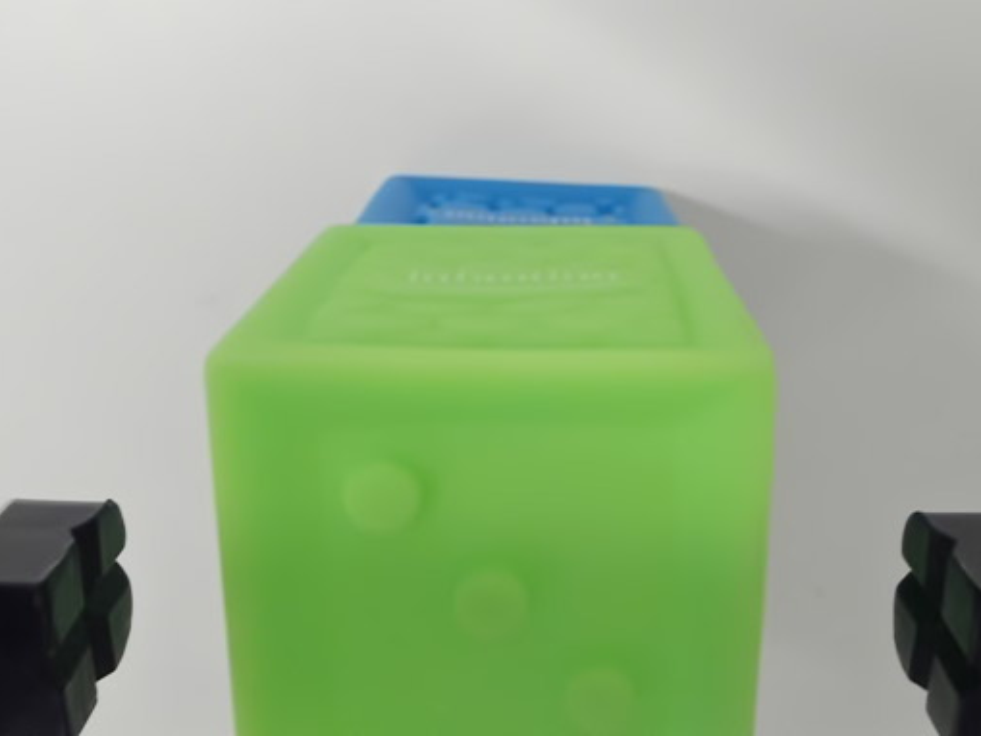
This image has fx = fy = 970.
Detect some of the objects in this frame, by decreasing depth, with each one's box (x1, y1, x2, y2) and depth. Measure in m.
blue block: [358, 175, 678, 225]; 0.172 m
green block: [208, 225, 775, 736]; 0.093 m

